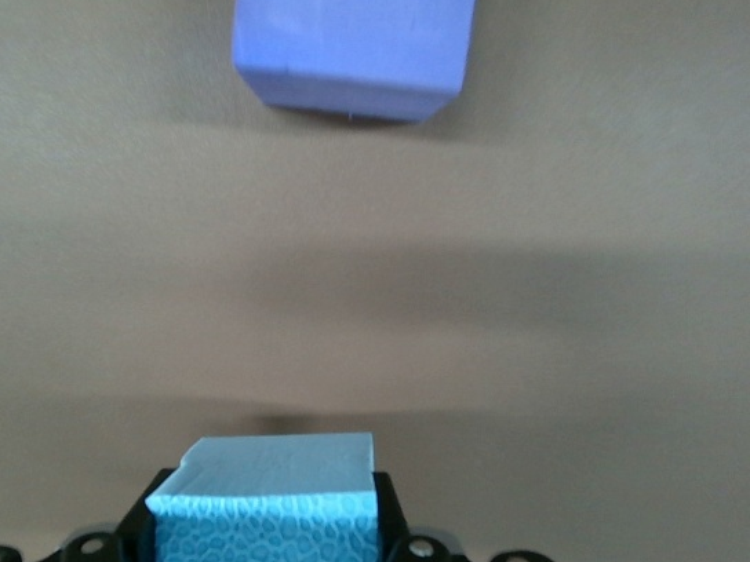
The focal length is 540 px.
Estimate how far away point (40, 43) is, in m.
0.188
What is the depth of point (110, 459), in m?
0.221
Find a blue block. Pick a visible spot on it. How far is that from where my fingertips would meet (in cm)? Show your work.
Where the fingertips would meet: at (277, 497), depth: about 16.4 cm
Blue block: at (361, 43), depth: about 13.2 cm
Forward = object depth - fingertip depth = 13.2 - 16.4 = -3.2 cm
Right of the fingertips: about 2.3 cm
Down from the fingertips: about -12.4 cm
Distance = sqrt(forward^2 + right^2 + down^2) = sqrt((-3.2)^2 + 2.3^2 + (-12.4)^2) = 13.0 cm
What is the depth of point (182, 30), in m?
0.187
